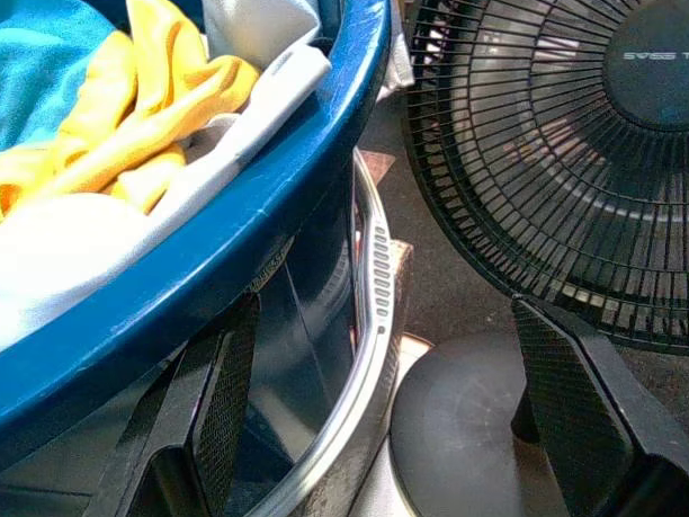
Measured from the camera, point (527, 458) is 0.539 m away.
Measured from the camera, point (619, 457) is 0.069 m away.
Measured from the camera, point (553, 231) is 0.312 m away.
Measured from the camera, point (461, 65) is 0.299 m away.
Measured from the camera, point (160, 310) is 0.079 m away.
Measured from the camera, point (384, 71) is 0.118 m away.
